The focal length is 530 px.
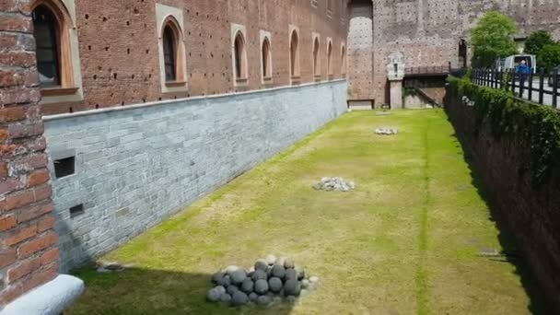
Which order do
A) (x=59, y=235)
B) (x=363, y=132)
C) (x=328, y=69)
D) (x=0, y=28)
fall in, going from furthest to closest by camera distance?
(x=328, y=69) > (x=363, y=132) > (x=59, y=235) > (x=0, y=28)

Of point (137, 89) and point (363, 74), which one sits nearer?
point (137, 89)

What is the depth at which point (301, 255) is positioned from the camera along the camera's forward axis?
9.79m

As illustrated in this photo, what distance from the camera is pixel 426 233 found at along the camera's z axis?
10.8m

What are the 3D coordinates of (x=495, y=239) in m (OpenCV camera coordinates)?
(4.13, 1.58, 10.15)

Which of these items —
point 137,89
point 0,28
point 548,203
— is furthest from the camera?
point 137,89

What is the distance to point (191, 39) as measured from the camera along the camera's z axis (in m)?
14.1

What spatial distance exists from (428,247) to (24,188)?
850cm

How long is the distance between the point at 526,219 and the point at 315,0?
23.3 meters

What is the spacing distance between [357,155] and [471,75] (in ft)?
29.7

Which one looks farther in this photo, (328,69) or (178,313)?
(328,69)

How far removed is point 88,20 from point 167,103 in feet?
9.65

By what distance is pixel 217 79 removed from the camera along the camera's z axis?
16.0 meters

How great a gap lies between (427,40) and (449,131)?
657 inches

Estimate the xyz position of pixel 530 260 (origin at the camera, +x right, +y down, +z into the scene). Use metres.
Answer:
(4.05, 1.66, 8.59)

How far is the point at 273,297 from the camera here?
794 centimetres

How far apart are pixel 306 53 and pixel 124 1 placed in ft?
58.3

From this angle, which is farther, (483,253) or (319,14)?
(319,14)

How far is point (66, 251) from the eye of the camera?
9062mm

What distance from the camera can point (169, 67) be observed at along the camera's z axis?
1330 centimetres

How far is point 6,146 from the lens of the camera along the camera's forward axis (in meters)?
2.50

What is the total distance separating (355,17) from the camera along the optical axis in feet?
137

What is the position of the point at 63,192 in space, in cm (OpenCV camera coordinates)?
(-368, 59, 899)
